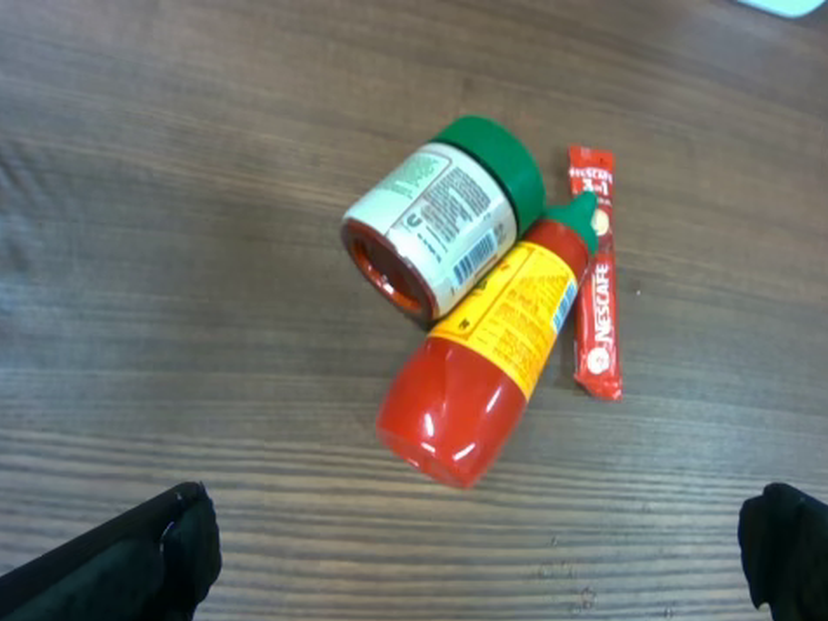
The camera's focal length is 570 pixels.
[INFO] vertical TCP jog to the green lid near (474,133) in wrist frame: 0.032 m up.
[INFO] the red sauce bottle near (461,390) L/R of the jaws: Left.
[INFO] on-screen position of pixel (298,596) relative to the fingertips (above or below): Below.
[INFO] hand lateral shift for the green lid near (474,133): 0.006 m to the left.
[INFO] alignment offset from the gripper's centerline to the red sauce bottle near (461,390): 0.011 m to the left, 0.065 m down.
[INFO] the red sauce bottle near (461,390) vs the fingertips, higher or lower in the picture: Higher.
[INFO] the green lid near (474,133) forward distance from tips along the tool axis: 0.205 m.
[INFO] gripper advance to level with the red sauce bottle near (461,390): 0.135 m.
